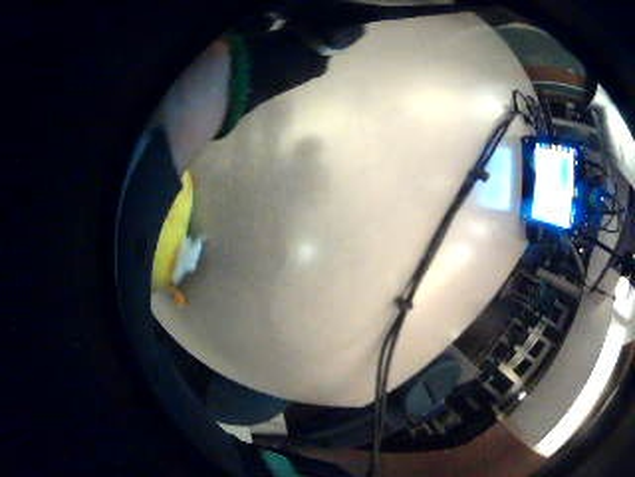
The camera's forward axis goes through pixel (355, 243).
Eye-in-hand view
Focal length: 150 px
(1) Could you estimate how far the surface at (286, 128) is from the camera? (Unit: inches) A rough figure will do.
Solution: approx. 2 in
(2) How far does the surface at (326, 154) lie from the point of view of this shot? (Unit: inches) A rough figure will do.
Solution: approx. 2 in
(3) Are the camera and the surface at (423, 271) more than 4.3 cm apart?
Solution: yep
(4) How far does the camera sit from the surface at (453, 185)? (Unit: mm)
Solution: approx. 83 mm
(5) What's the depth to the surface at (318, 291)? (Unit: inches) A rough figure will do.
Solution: approx. 3 in
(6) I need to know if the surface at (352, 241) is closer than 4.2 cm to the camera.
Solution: nope
